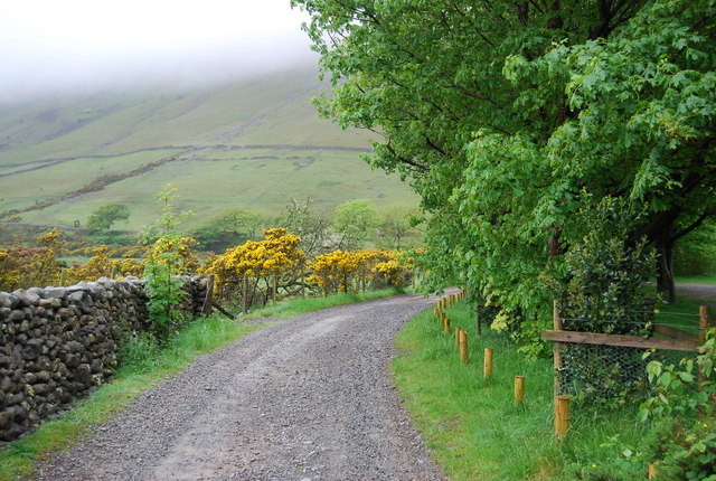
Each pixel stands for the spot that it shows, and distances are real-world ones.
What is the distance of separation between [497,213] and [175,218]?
8461 millimetres

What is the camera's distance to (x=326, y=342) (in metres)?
13.9

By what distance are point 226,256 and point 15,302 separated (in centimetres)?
1781

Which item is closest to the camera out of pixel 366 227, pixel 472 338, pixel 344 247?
pixel 472 338

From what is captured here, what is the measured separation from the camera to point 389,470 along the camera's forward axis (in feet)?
18.6

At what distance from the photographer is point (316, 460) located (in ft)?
19.8

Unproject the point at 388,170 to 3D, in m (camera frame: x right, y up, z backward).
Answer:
(0.80, 1.81, -12.24)

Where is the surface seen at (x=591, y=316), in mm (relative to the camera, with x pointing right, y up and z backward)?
(2854, -924, -5789)

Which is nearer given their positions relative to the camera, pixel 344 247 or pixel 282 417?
pixel 282 417

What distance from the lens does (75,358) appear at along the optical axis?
8.56m

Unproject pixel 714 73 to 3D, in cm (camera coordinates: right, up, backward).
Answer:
(430, 202, -571)

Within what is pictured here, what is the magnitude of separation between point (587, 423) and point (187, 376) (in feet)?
26.1

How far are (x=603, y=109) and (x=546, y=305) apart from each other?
294cm

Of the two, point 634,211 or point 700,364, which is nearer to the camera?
point 700,364

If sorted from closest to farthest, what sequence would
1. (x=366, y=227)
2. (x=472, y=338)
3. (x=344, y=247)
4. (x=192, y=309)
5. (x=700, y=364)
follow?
(x=700, y=364) < (x=472, y=338) < (x=192, y=309) < (x=344, y=247) < (x=366, y=227)

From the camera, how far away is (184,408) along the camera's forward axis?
322 inches

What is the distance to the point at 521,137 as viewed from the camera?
289 inches

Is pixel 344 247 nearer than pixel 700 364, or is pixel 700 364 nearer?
pixel 700 364

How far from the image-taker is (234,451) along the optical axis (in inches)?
251

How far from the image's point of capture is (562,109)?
27.2 ft

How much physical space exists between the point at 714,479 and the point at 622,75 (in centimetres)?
455

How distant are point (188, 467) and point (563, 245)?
6.09 meters

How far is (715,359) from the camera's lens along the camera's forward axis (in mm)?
3934
